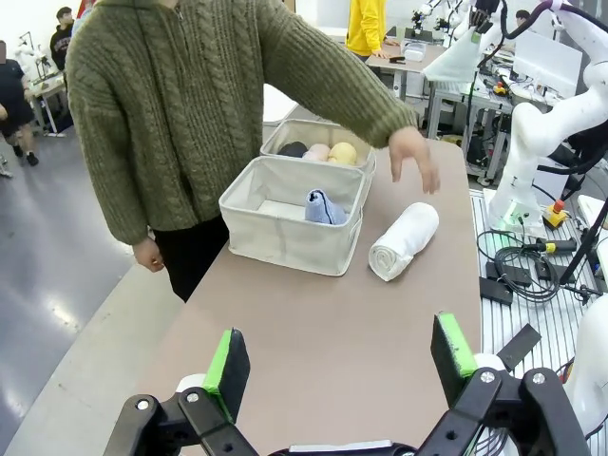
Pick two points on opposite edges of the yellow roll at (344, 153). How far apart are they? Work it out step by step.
Actual size ≈ 7.5 cm
Endpoints: (331, 151), (356, 155)
Apparent size = √((356 − 331)² + (155 − 151)²) = 25 px
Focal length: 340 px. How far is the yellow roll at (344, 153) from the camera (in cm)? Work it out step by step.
Depth = focal length × actual size / apparent size = 340 × 7.5 / 25 = 102.0 cm
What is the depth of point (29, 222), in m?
2.361
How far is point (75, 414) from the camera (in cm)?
120.4
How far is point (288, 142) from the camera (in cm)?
102.7
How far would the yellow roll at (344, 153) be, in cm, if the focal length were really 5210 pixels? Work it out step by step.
Depth = focal length × actual size / apparent size = 5210 × 7.5 / 25 = 1563.0 cm
